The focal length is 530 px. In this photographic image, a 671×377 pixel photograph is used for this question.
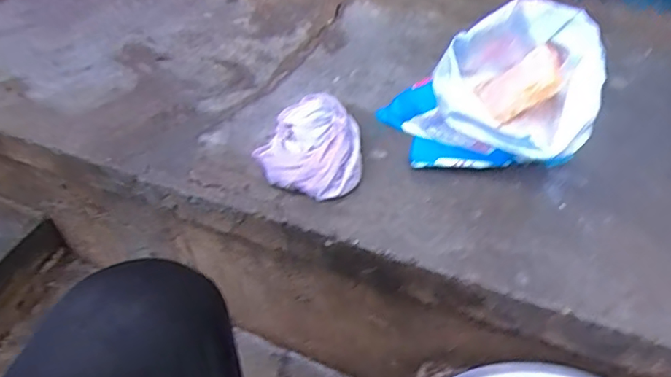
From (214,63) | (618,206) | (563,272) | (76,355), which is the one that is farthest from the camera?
(214,63)

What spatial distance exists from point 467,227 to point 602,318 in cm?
15.6

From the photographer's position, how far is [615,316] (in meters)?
0.495

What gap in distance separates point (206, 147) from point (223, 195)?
0.089 metres

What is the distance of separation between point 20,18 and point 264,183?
24.00 inches

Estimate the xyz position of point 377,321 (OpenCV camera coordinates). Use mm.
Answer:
(56, 176, 696)

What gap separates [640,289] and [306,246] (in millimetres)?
345

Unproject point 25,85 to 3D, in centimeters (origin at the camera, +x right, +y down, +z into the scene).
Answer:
(-45.1, -15.0, 78.5)

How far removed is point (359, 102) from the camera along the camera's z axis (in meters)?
0.731

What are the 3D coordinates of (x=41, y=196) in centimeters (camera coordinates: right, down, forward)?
(-48.4, 1.4, 88.4)

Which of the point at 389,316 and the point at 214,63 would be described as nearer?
the point at 389,316

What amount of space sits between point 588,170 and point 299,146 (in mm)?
336

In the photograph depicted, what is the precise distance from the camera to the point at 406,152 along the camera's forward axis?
645 millimetres

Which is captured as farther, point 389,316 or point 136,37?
point 136,37

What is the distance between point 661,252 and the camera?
1.781 feet

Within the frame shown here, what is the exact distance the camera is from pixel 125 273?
401mm

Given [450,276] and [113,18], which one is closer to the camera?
[450,276]

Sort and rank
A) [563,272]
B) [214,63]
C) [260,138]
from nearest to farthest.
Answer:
1. [563,272]
2. [260,138]
3. [214,63]

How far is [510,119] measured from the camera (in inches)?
25.75

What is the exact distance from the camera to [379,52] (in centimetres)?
78.1

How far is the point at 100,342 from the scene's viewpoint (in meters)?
0.364

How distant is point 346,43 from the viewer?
2.671 feet

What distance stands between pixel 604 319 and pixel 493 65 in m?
0.342
